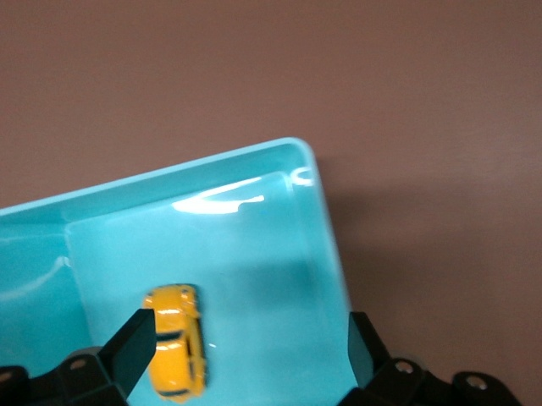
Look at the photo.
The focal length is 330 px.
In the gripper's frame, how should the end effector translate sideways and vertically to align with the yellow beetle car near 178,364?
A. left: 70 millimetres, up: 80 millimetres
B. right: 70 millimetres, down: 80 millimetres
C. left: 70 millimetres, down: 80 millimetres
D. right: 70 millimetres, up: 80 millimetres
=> C.
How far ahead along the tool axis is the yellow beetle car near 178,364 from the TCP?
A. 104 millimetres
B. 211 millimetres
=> A.
